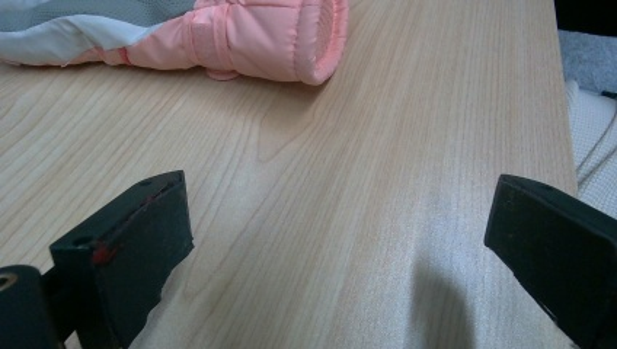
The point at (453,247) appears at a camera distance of 0.113 m.
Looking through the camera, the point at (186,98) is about 0.159 m away.
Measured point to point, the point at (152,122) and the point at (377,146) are 0.106 m apart.
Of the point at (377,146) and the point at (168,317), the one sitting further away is the point at (377,146).
